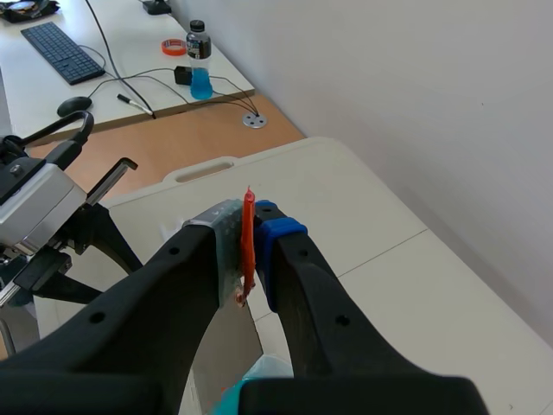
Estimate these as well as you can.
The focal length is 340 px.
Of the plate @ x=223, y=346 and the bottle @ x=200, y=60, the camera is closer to the plate.
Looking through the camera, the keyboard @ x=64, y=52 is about 1099 millimetres away.
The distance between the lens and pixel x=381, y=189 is 594 millimetres.
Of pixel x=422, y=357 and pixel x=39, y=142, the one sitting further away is pixel x=39, y=142.
